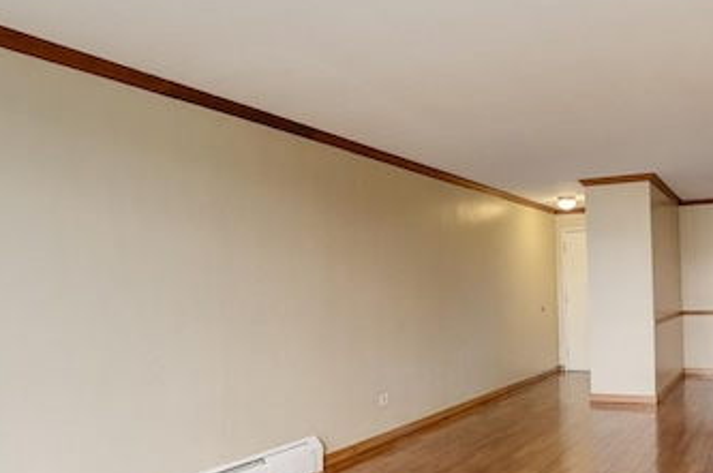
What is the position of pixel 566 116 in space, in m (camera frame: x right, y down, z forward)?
(1.40, -0.79, 4.38)

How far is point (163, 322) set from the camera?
3.67m

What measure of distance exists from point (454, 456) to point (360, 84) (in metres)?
2.77

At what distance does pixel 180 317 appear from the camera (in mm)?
3773

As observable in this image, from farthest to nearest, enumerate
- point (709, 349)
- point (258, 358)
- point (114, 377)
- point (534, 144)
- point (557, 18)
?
point (709, 349) > point (534, 144) > point (258, 358) > point (114, 377) > point (557, 18)

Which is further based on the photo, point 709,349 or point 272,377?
point 709,349

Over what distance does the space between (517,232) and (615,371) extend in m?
2.20

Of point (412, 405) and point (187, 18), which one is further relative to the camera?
point (412, 405)

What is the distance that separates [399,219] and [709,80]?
2.81 m

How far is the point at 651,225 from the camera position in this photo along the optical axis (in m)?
6.61

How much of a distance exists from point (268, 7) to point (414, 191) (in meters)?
3.37

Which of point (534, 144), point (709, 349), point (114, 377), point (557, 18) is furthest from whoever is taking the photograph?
point (709, 349)

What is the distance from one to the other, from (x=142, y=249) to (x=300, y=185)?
1.39 metres

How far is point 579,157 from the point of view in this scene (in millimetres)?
5688

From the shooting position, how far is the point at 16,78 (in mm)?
3178

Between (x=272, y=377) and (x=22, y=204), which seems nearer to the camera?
(x=22, y=204)

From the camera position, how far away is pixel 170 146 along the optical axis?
385cm

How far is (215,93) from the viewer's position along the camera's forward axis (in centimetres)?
403

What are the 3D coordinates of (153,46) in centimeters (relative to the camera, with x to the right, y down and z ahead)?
(-91, -86, 330)

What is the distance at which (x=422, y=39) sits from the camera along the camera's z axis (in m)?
3.12

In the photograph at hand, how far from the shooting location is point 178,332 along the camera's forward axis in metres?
3.75

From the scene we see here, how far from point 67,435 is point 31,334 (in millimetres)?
489

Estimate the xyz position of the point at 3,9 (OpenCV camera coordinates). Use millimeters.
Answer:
(-1368, -880, 2925)
